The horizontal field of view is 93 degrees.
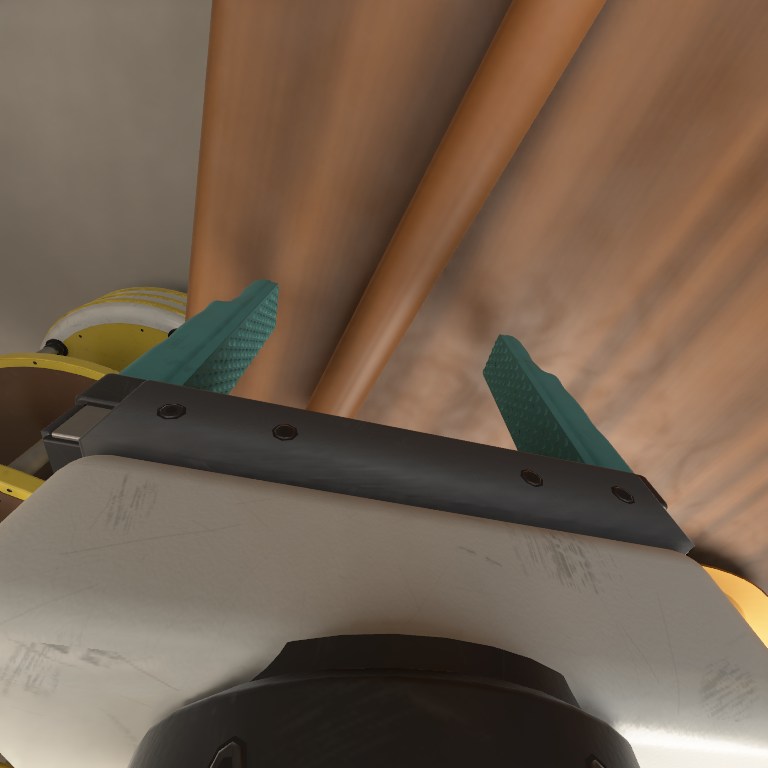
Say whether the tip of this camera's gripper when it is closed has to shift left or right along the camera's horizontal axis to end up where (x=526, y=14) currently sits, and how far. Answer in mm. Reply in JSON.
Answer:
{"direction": "right", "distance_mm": 45}

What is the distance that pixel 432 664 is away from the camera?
0.037m

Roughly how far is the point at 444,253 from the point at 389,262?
0.024 m

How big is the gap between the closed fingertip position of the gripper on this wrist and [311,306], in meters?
0.045

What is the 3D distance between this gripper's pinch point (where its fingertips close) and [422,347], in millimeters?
32

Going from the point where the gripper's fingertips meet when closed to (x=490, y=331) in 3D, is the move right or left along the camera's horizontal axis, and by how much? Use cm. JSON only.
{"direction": "right", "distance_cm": 5.8}

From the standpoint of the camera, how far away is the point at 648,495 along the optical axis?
78 mm

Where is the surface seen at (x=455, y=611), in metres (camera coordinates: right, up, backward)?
(0.009, -0.029, -0.047)

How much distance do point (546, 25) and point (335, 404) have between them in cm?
16.9

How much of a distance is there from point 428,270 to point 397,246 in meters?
0.017

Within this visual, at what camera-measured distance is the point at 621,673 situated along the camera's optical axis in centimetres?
4.5

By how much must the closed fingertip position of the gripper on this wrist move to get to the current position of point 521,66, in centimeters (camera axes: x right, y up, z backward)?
(4.5, 8.1, 6.1)

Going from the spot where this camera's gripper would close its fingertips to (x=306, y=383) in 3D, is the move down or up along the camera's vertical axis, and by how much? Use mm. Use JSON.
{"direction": "down", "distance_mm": 27}

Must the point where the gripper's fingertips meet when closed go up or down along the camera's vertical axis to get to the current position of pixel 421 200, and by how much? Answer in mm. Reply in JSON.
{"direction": "up", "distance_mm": 48}

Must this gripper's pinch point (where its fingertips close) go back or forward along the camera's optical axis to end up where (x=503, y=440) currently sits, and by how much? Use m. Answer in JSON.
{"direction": "forward", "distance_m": 0.059}

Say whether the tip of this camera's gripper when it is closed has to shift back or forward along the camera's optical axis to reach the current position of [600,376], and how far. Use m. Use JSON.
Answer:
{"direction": "forward", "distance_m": 0.033}

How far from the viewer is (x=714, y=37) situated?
13.8 centimetres

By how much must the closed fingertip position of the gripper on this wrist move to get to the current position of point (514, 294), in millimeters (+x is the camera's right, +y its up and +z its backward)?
(68, 20, -8)

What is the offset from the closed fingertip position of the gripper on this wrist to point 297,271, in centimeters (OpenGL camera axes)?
(-4.6, 3.1, -0.3)

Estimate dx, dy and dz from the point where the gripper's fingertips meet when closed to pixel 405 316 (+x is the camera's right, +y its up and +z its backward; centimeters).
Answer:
(0.9, 0.5, 1.3)
